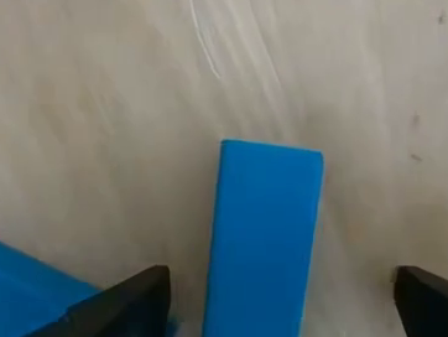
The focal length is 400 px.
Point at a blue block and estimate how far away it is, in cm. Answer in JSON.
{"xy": [269, 175], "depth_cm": 9.2}
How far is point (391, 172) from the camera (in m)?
0.103
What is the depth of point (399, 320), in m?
0.109
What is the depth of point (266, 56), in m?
0.101
